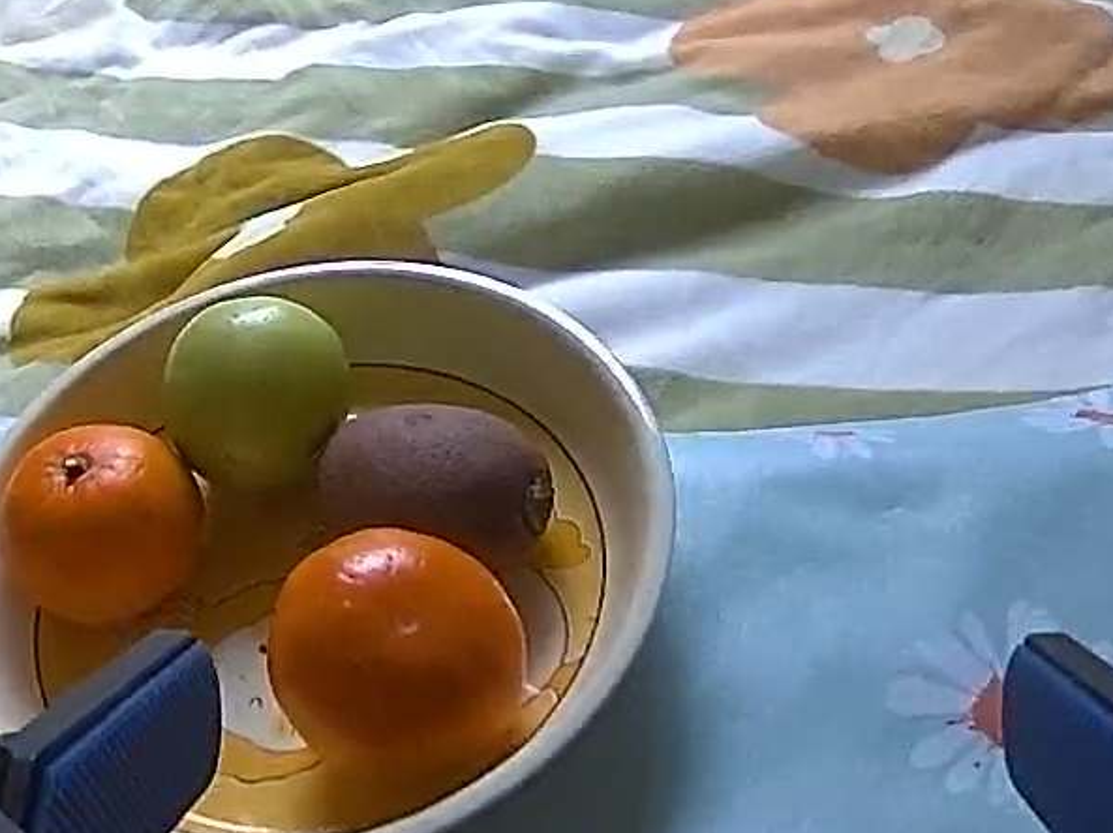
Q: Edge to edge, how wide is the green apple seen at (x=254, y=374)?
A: 53 millimetres
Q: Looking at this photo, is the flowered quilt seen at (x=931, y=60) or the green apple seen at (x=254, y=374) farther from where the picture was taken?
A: The flowered quilt
